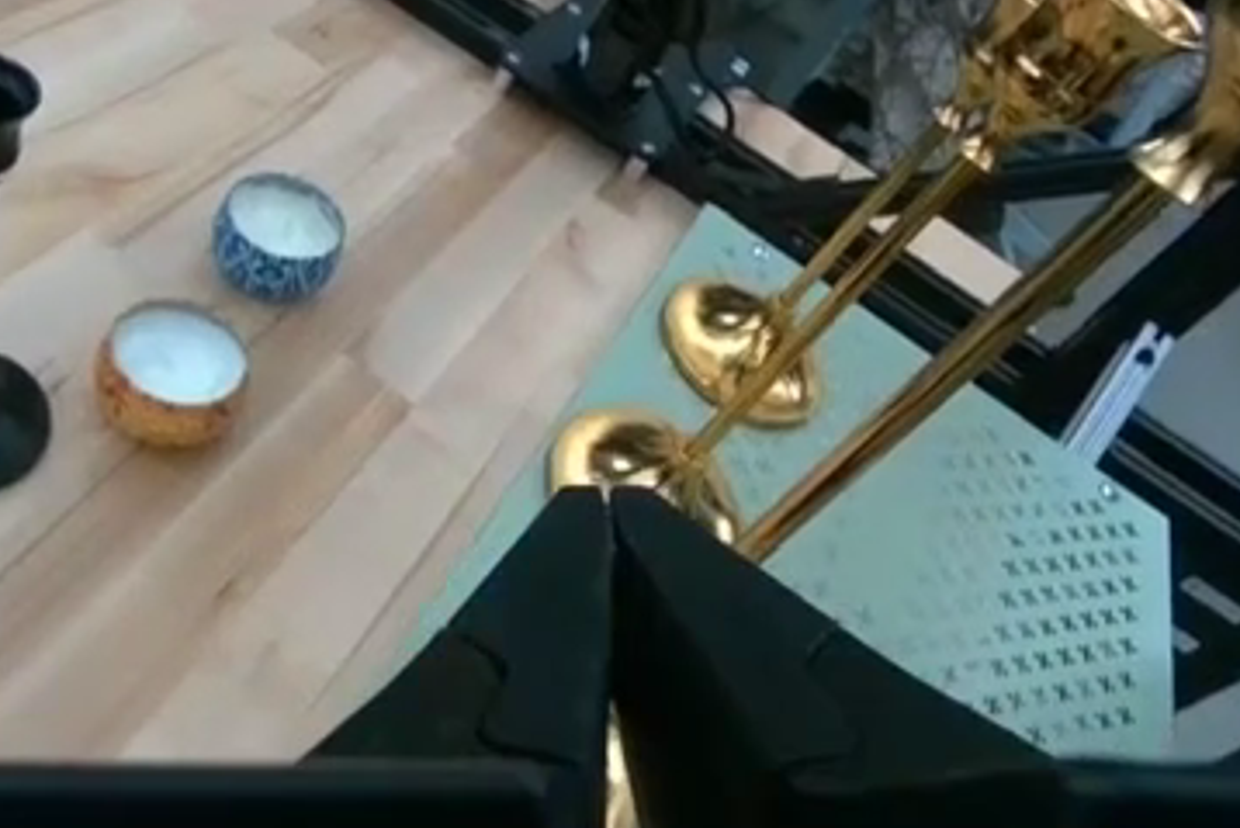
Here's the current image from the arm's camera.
Query: Do you know how wide the small blue tealight cup at [275, 230] is in centimetres? No need to be exact. Say it as you would aloud.
Result: six centimetres
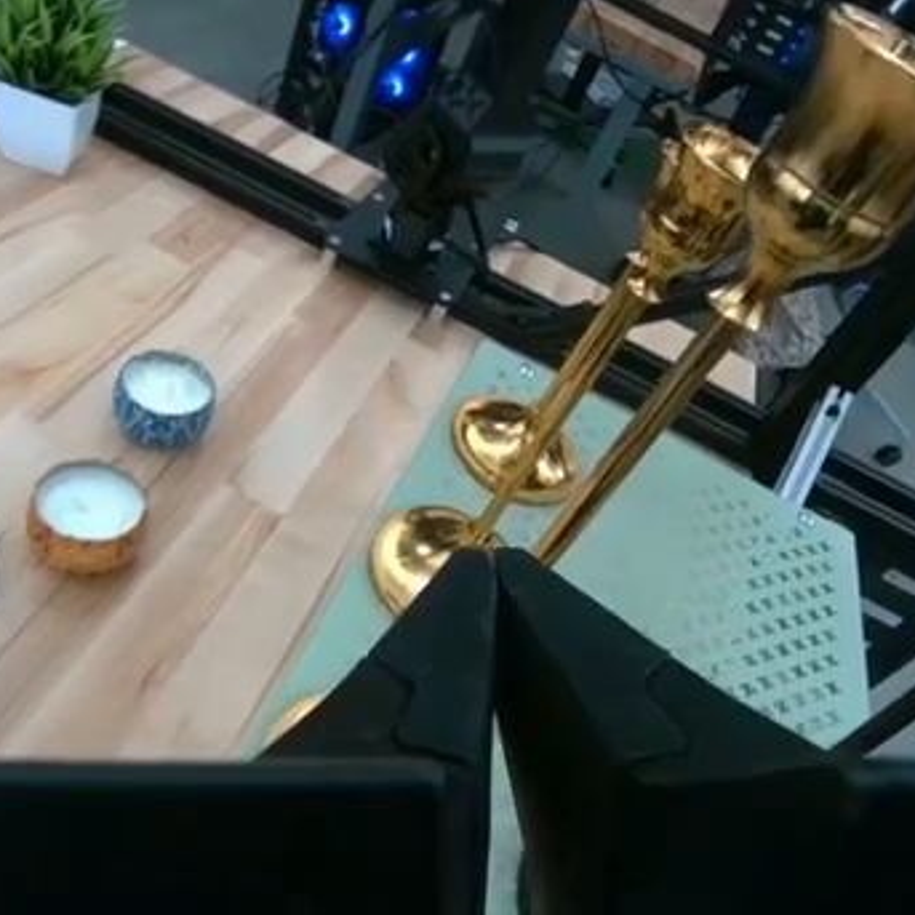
Query: Do you know how wide the candle at [86, 497] is in centimetres? No need to be exact. Say it as you would aloud.
Result: six centimetres
